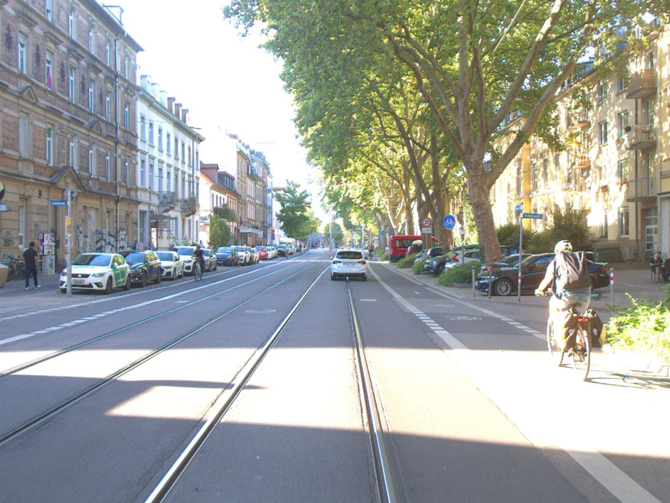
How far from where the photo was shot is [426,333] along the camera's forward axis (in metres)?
13.3

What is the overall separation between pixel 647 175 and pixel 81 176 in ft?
106

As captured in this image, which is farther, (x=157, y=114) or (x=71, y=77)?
(x=157, y=114)

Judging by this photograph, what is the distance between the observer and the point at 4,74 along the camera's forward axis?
107 ft

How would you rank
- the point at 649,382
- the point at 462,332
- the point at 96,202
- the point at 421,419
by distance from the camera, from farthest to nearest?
the point at 96,202, the point at 462,332, the point at 649,382, the point at 421,419

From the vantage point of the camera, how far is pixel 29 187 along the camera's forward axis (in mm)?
35040

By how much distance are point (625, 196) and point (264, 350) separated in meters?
37.9

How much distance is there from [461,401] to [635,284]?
76.1 feet

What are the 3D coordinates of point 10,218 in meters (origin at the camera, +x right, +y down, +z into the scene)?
(-14.58, -1.42, 33.11)

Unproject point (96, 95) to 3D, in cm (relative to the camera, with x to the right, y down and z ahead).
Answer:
(-1456, -908, 4487)

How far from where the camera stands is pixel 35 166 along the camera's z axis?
35.8 m

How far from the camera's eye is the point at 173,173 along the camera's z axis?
216 ft

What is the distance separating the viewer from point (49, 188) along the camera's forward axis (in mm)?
37320

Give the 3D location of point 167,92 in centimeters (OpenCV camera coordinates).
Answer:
(-1469, -1330, 6410)

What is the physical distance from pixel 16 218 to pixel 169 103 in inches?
1361

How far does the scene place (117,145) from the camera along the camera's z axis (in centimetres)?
4876

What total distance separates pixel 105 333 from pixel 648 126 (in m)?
34.9

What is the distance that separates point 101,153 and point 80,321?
3163 centimetres

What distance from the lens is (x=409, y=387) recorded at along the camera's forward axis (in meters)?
8.06

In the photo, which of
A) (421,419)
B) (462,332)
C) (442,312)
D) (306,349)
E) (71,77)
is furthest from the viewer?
(71,77)

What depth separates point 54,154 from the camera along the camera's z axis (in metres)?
38.5

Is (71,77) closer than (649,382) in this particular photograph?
No

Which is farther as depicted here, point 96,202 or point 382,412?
point 96,202
